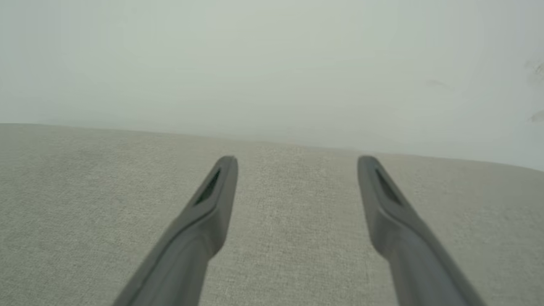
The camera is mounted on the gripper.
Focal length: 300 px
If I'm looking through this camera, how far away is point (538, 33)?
0.457 meters.
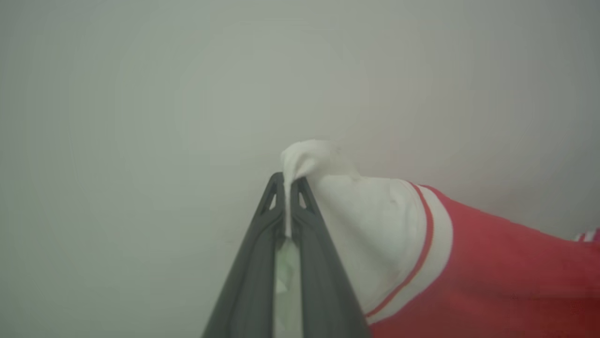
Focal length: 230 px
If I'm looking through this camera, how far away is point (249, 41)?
0.222 meters.
